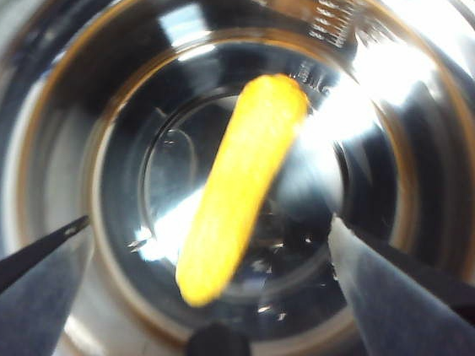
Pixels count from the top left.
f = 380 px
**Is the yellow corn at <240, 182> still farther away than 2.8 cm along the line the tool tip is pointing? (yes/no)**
yes

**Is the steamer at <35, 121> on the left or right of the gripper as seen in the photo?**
left

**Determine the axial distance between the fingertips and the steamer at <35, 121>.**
~6.4 cm

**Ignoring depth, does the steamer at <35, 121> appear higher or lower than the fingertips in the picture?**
higher

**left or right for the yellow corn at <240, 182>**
right

